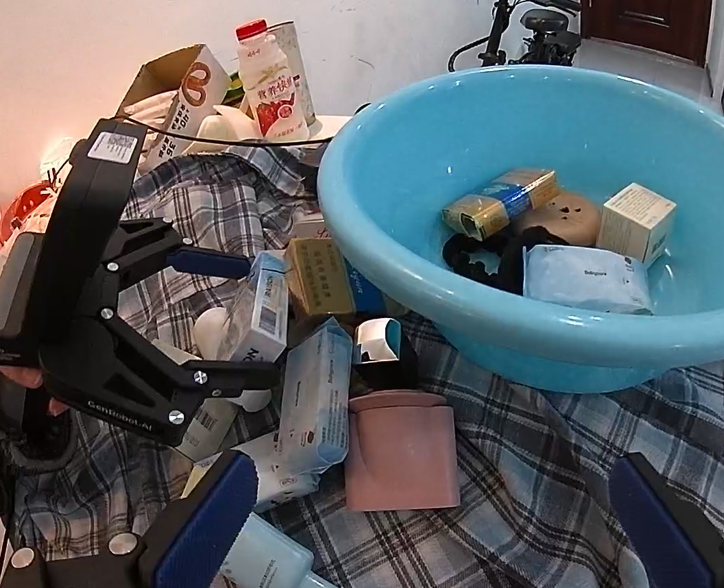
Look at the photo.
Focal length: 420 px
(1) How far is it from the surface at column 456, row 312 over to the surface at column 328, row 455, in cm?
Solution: Approximately 10.4 cm
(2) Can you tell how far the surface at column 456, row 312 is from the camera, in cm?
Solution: Approximately 14.0 cm
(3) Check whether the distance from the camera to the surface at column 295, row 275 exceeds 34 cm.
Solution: No
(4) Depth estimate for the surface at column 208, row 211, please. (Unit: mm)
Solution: Approximately 391 mm
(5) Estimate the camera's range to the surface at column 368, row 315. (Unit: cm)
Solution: Approximately 27.4 cm
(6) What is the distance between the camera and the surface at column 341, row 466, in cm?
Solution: Approximately 24.0 cm
